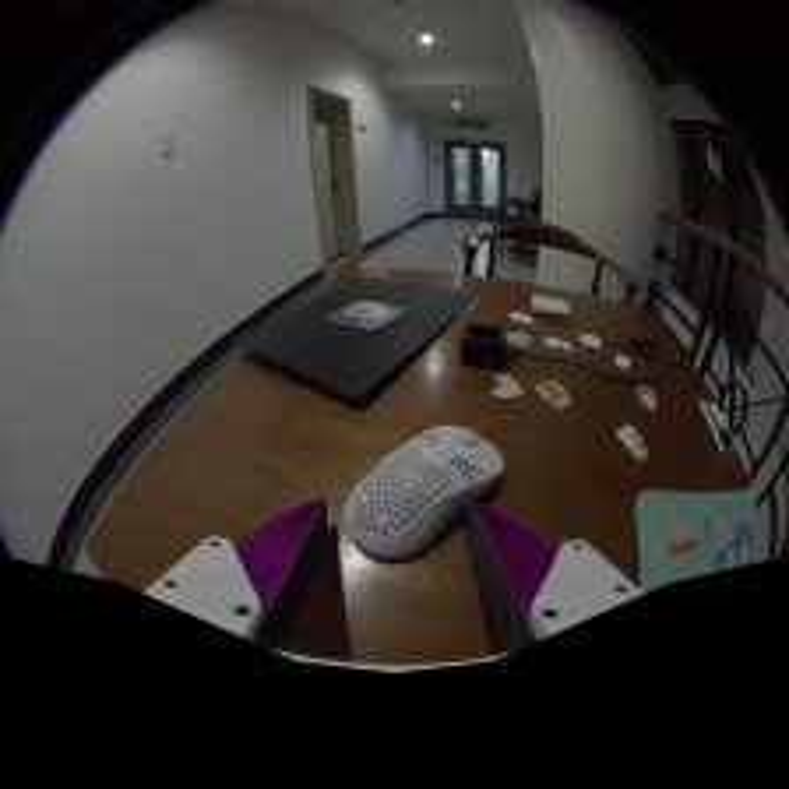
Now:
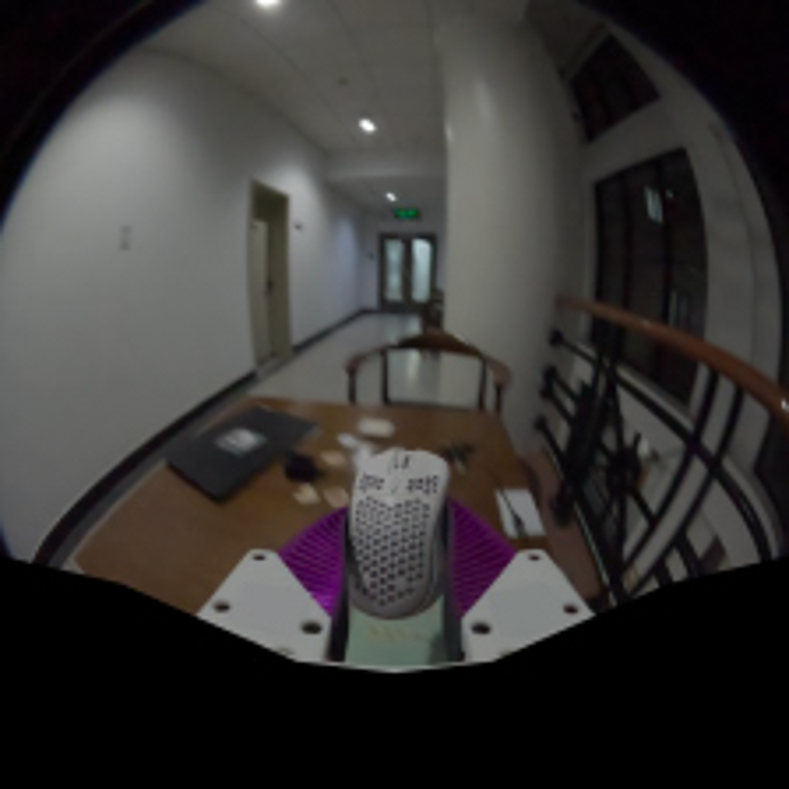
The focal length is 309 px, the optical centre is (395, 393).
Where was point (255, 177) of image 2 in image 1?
[311, 83]
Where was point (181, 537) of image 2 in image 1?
[291, 481]
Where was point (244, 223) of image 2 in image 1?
[305, 125]
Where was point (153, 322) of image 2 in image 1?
[207, 225]
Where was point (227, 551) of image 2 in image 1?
hidden
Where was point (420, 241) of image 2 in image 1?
[488, 149]
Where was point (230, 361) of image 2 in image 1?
[296, 261]
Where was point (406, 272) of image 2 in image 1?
[474, 179]
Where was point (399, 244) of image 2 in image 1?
[466, 152]
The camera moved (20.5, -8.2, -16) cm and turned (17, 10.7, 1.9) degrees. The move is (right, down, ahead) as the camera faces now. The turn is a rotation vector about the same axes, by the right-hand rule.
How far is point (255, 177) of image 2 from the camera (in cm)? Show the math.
In image 1: (311, 83)
Lens distortion: too large to triangulate
Estimated depth: about 226.4 cm
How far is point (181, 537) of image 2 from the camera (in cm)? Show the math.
In image 1: (291, 481)
Lens distortion: too large to triangulate
Estimated depth: about 33.8 cm
